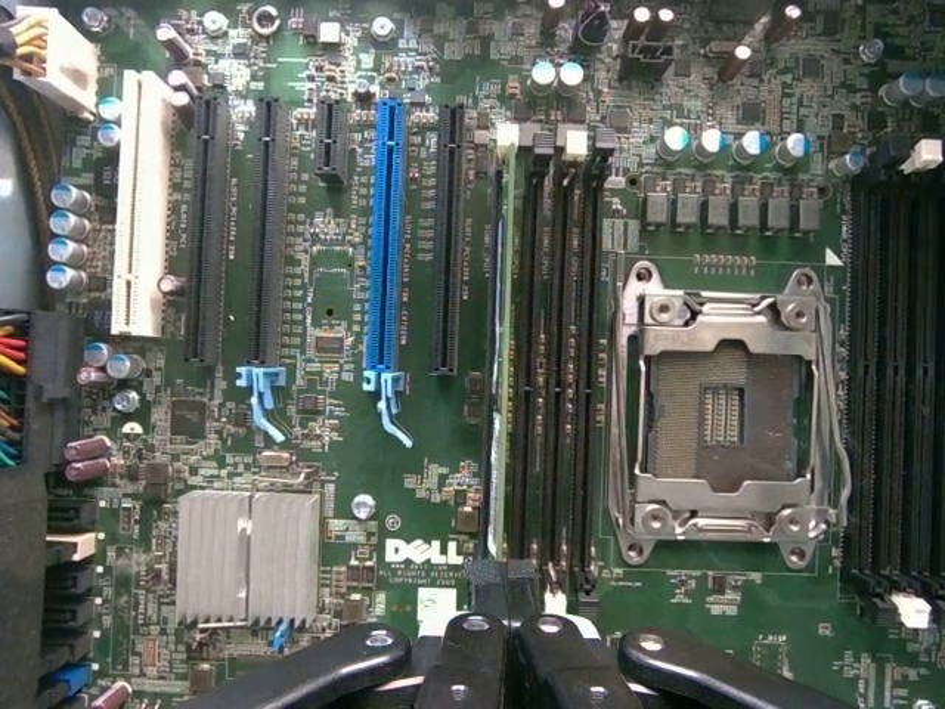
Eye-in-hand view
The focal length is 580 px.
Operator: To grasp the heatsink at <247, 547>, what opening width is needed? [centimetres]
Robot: Around 4.6 centimetres across.
